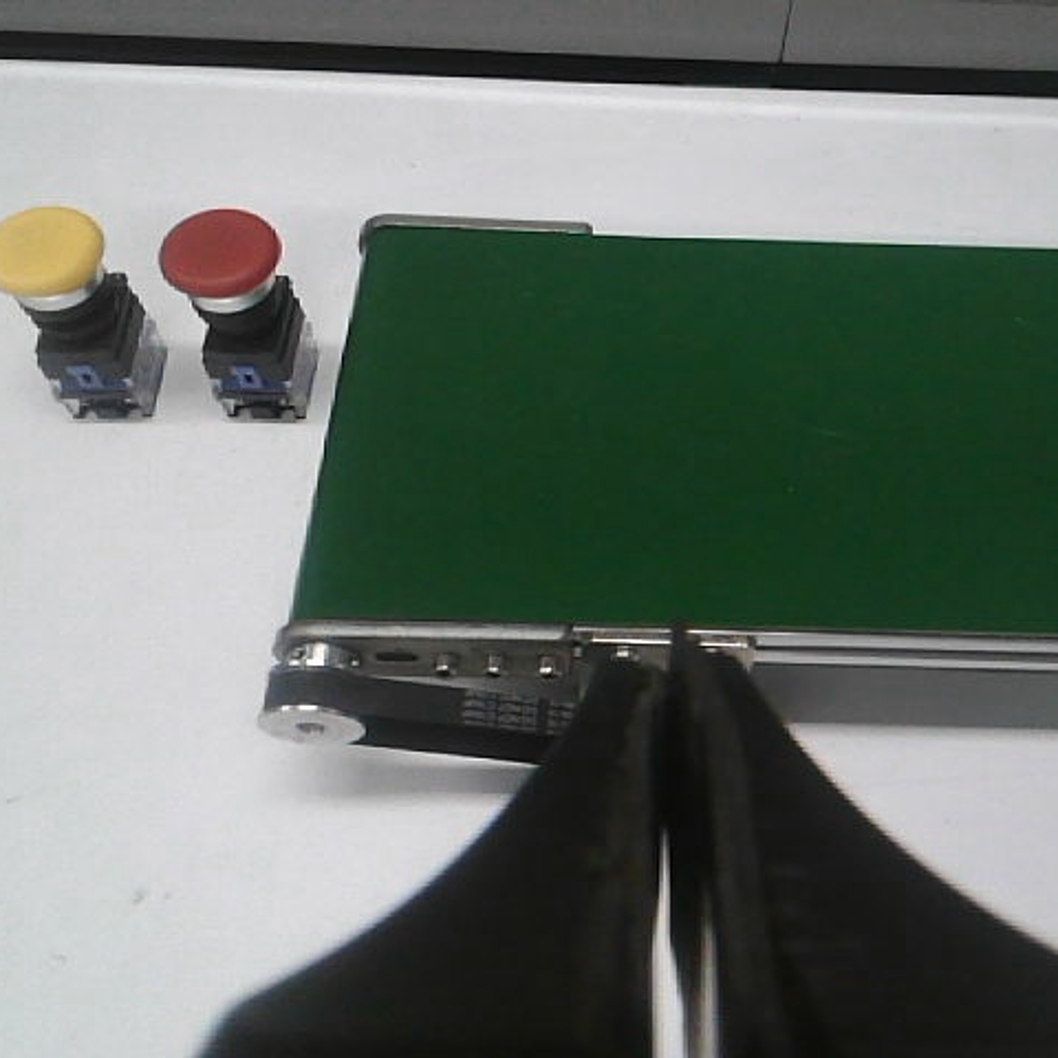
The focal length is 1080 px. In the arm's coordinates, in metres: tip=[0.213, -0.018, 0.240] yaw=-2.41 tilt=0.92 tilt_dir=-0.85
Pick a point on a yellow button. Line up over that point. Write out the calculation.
Yellow button: pixel (45, 252)
Going straight down, the gripper lands at: (613, 1032)
Error right in the image ≈ -0.194 m
Error up in the image ≈ 0.217 m
Image right, in the arm's axes = (cos(yaw), sin(yaw)) = (cos(-2.41), sin(-2.41)) = (-0.744, -0.668)
Image up, in the arm's axes = (-sin(yaw), cos(yaw)) = (0.668, -0.744)
Move = error right · image right + error up · image up = -0.194 · (-0.744, -0.668) + 0.217 · (0.668, -0.744) = (0.289, -0.032) m
Target = tip + move = (0.213, -0.018) + (0.289, -0.032) = (0.502, -0.050) m
Length of the move = √(0.289² + (-0.032)²) = 0.291 m
Lined up before moving (within 0.02 m)? 0.291 ≥ 0.02, so no
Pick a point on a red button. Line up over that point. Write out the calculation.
Red button: pixel (221, 252)
Going straight down, the gripper lands at: (613, 1032)
Error right in the image ≈ -0.139 m
Error up in the image ≈ 0.221 m
Image right, in the arm's axes = (cos(yaw), sin(yaw)) = (cos(-2.41), sin(-2.41)) = (-0.744, -0.668)
Image up, in the arm's axes = (-sin(yaw), cos(yaw)) = (0.668, -0.744)
Move = error right · image right + error up · image up = -0.139 · (-0.744, -0.668) + 0.221 · (0.668, -0.744) = (0.251, -0.072) m
Target = tip + move = (0.213, -0.018) + (0.251, -0.072) = (0.464, -0.090) m
Length of the move = √(0.251² + (-0.072)²) = 0.261 m
Lined up before moving (within 0.02 m)? 0.261 ≥ 0.02, so no
